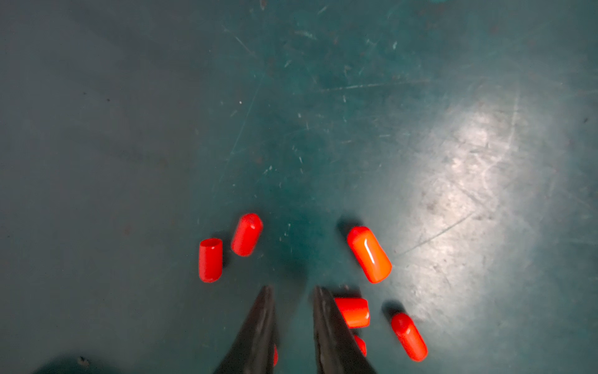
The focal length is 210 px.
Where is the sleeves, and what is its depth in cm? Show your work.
Position in the image: (368, 254)
Edge pixels: (357, 260), (380, 246)
Apparent span = sqrt((380 - 357)^2 + (260 - 246)^2) = 27 px
Real span: about 1.2 cm
Distance from the camera = focal length * real span / apparent span = 210 * 1.2 / 27 = 9.3 cm
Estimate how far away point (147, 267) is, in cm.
11.3
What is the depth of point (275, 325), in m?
0.108
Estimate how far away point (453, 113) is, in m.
0.087
